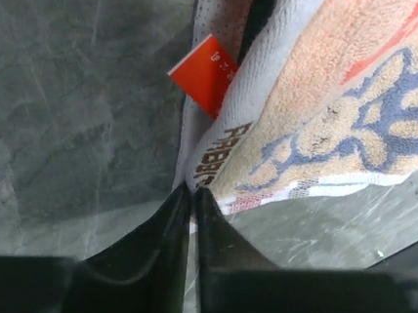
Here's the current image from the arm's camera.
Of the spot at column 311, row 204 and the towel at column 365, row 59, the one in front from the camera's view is the towel at column 365, row 59.
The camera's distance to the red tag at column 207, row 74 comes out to 11.2 centimetres.
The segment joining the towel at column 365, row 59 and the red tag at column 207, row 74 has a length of 5.3 centimetres.
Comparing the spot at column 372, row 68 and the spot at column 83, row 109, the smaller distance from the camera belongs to the spot at column 83, row 109.
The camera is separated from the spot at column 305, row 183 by 17.6 centimetres.
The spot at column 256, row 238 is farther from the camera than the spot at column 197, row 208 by 9.3 centimetres.
